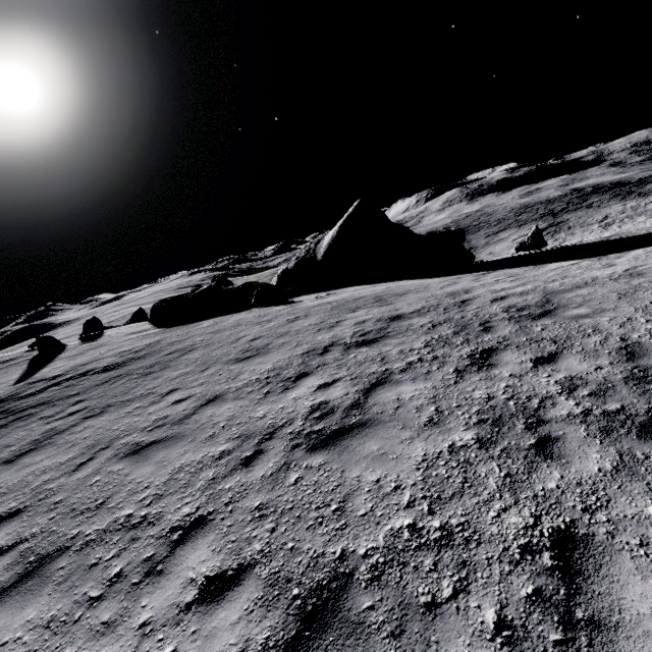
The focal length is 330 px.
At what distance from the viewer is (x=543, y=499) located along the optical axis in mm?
3273

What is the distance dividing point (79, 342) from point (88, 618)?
2476 cm

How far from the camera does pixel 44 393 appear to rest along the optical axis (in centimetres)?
1301

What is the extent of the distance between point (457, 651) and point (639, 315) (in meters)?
6.86

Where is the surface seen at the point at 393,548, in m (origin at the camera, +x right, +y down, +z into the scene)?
(0.67, 2.21, 3.23)

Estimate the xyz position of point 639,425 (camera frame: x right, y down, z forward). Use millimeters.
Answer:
(3643, 1155, 3791)

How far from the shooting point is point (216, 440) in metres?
6.12

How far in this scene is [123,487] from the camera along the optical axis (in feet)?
18.1

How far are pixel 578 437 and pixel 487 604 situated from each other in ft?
7.60

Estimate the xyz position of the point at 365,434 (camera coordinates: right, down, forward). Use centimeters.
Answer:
(61, 168, 506)

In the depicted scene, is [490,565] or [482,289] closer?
[490,565]

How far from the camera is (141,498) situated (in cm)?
511

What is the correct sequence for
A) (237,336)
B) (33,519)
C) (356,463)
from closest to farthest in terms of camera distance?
1. (356,463)
2. (33,519)
3. (237,336)

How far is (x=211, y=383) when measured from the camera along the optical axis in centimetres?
908

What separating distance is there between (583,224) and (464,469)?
2029 inches

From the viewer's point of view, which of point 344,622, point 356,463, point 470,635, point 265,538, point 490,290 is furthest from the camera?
point 490,290

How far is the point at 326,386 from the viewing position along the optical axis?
7.02m

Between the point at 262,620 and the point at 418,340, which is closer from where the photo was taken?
the point at 262,620

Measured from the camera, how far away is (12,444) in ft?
29.0

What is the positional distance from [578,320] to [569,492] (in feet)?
15.8

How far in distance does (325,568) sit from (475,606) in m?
1.36

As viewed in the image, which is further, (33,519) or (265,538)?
(33,519)

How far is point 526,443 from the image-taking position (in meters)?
4.00
